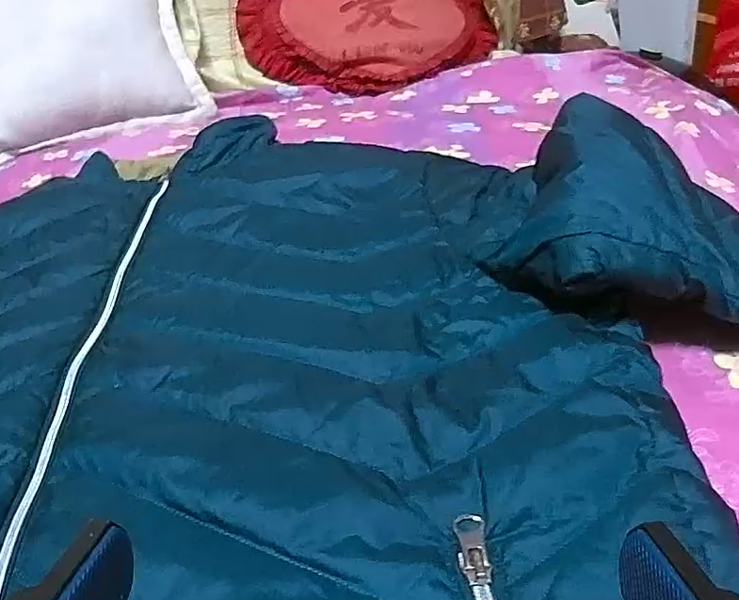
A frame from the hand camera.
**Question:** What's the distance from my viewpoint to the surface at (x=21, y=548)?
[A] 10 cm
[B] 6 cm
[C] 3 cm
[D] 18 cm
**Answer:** D

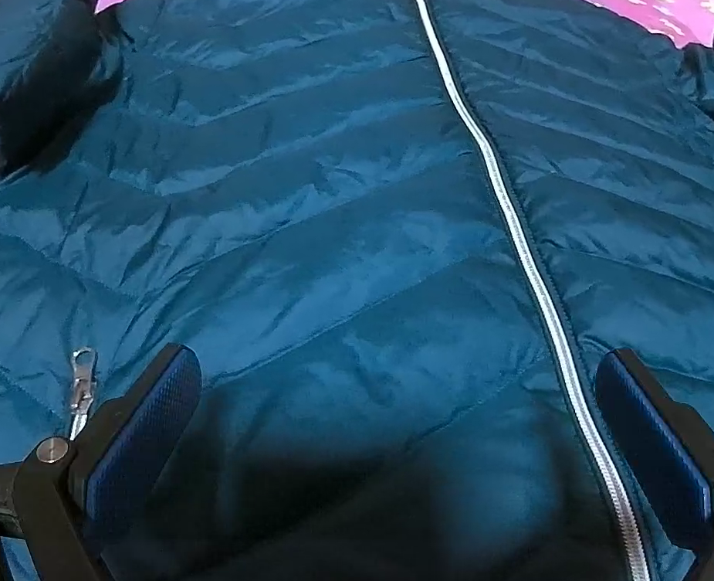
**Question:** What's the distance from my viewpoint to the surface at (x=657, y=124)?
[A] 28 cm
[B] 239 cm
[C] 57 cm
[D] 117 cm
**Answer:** A

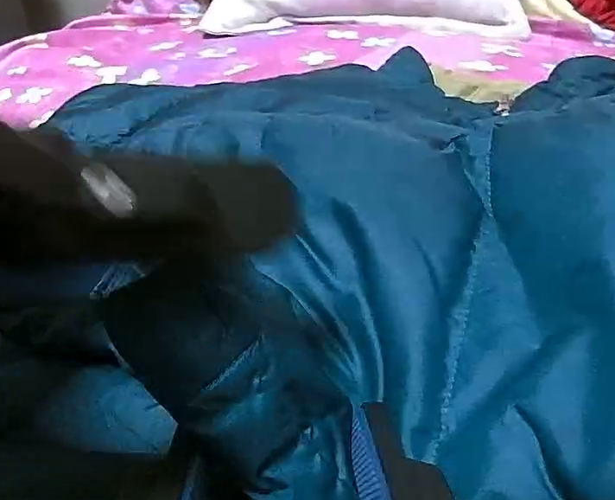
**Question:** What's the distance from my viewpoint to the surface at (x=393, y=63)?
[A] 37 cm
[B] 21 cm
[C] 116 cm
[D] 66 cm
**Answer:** A

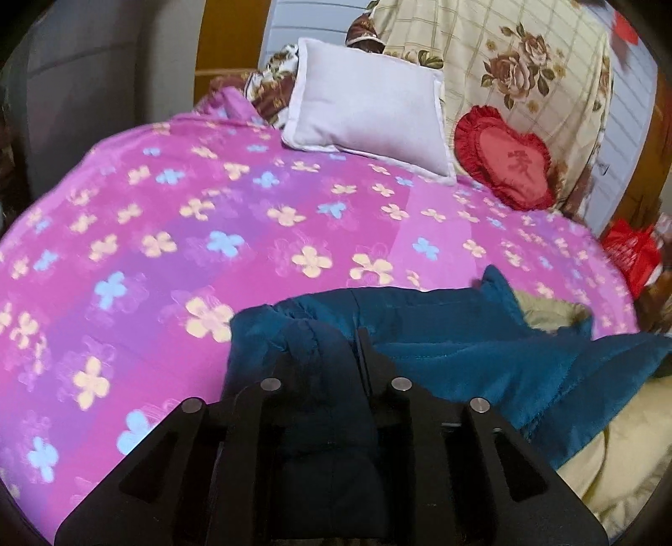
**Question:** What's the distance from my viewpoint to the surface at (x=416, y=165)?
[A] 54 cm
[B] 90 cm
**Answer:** A

